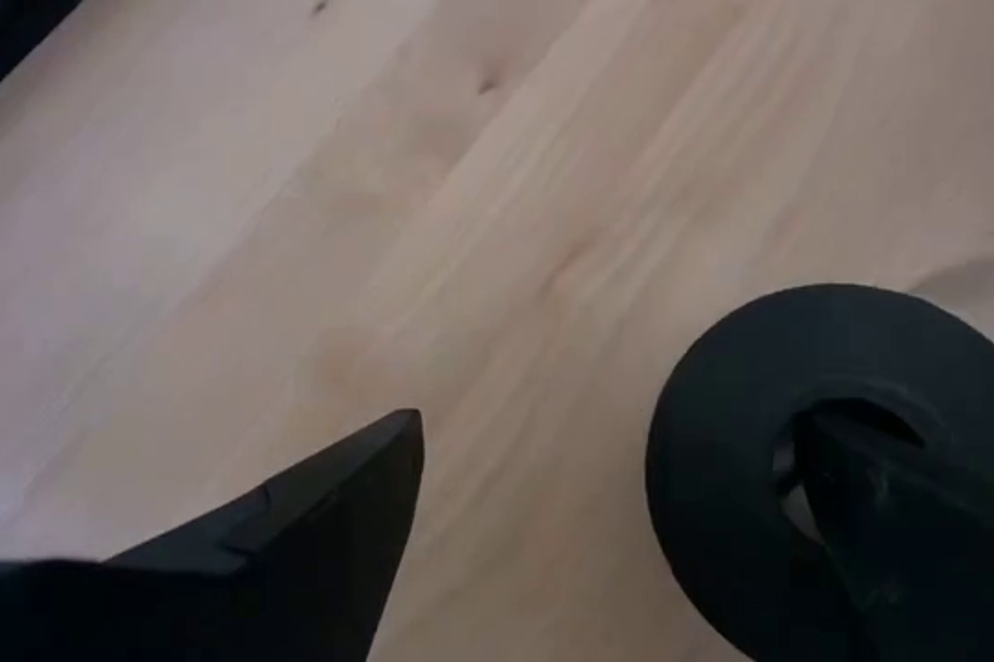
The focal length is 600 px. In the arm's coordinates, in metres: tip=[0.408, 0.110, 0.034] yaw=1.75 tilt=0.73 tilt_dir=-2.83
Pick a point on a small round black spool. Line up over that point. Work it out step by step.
Small round black spool: pixel (825, 342)
Spot straight below the gripper: (618, 468)
Offset right in the image ≈ 0.039 m
Offset up in the image ≈ 0.015 m
Image right, in the arm's axes = (cos(yaw), sin(yaw)) = (cos(1.75), sin(1.75)) = (-0.178, 0.984)
Image up, in the arm's axes = (-sin(yaw), cos(yaw)) = (-0.984, -0.178)
Move = offset right × image right + offset up × image up = 0.039 × (-0.178, 0.984) + 0.015 × (-0.984, -0.178) = (-0.022, 0.036) m
Target = tip + move = (0.408, 0.110) + (-0.022, 0.036) = (0.386, 0.146) m
Length of the move = √((-0.022)² + 0.036²) = 0.042 m
Lined up before the move (within 0.02 m)? 0.042 ≥ 0.02, so no
